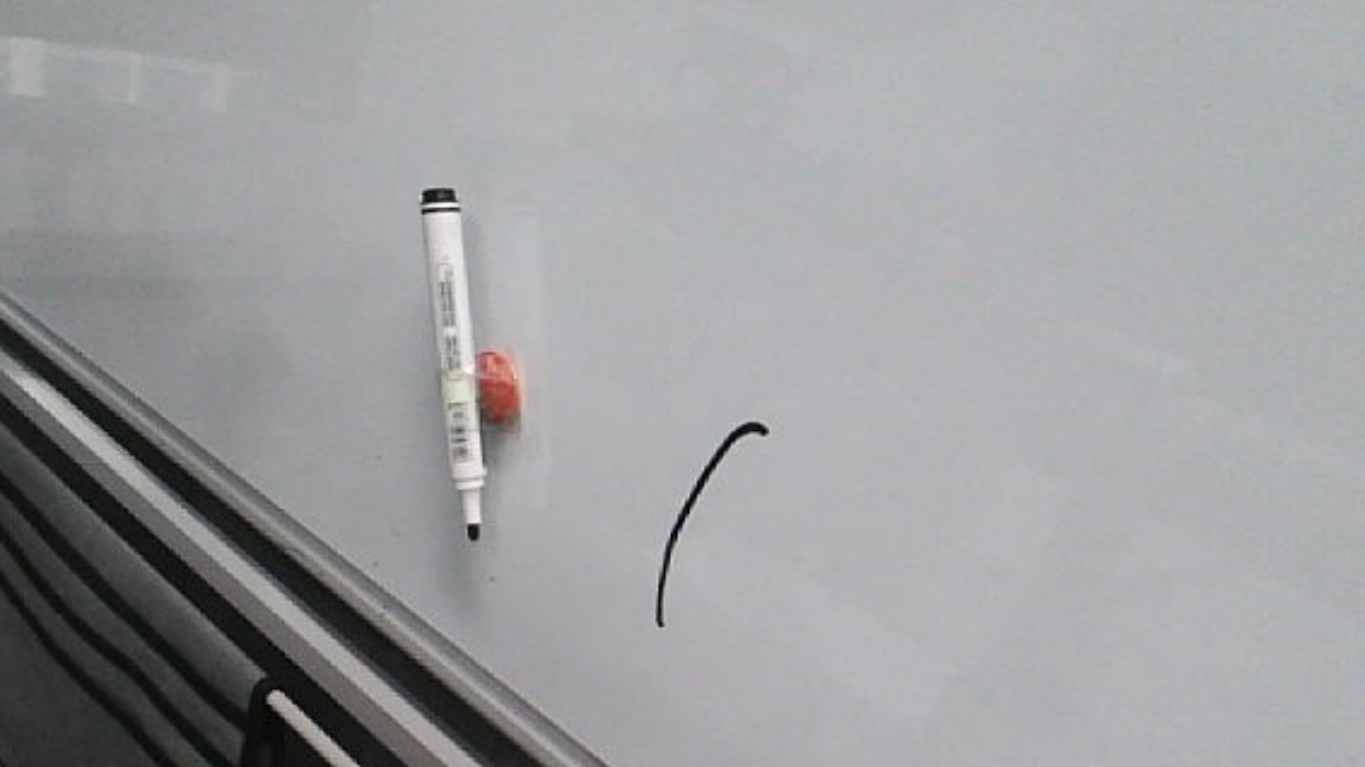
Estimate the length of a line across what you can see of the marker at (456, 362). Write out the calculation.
Actual size ≈ 13.3 cm
Edge pixels: (438, 188), (476, 538)
Size in pixels = √((476 − 438)² + (538 − 188)²) = 352 px
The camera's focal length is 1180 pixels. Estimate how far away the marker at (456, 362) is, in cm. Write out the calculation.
Distance = focal length × actual size / size in pixels = 1180 × 13.3 / 352 = 44.6 cm
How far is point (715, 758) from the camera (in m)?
0.42
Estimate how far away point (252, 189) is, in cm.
56.9
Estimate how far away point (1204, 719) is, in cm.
30.2
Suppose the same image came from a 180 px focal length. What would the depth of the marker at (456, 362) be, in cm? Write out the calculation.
Distance = focal length × actual size / size in pixels = 180 × 13.3 / 352 = 6.8 cm
